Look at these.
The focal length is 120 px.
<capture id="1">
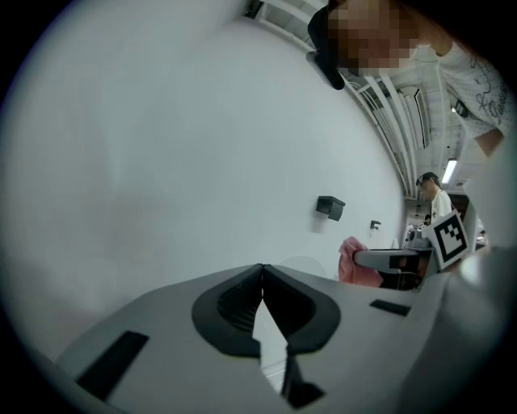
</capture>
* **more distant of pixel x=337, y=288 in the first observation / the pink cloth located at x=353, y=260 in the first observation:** The pink cloth located at x=353, y=260 in the first observation.
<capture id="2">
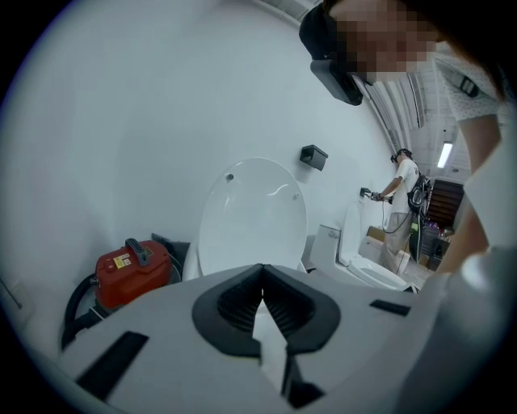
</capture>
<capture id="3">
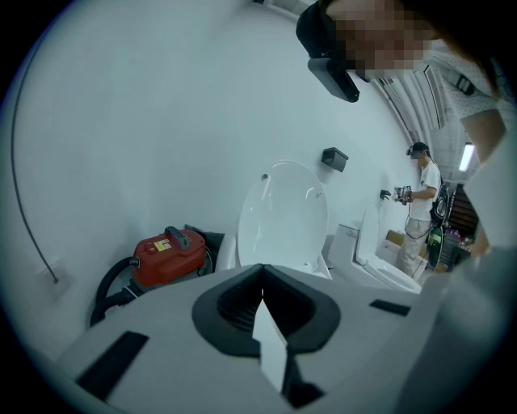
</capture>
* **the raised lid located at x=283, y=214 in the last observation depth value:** 43.9 centimetres.
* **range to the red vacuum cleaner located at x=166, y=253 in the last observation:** 34.2 centimetres.
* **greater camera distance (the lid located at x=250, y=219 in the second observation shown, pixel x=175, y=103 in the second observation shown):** Pixel x=175, y=103 in the second observation shown.
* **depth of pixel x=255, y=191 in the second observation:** 37.5 centimetres.
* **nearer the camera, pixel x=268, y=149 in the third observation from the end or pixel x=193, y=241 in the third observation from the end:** Pixel x=193, y=241 in the third observation from the end.
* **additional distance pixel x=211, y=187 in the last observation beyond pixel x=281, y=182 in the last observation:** 24.3 centimetres.
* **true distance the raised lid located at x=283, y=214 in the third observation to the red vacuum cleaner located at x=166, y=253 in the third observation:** 43.2 centimetres.
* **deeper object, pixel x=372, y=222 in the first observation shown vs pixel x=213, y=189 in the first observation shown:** Pixel x=372, y=222 in the first observation shown.
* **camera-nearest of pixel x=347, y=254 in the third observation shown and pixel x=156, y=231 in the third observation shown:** Pixel x=156, y=231 in the third observation shown.
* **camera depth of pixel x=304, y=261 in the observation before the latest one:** 101.5 centimetres.
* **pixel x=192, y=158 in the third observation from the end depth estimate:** 46.0 centimetres.
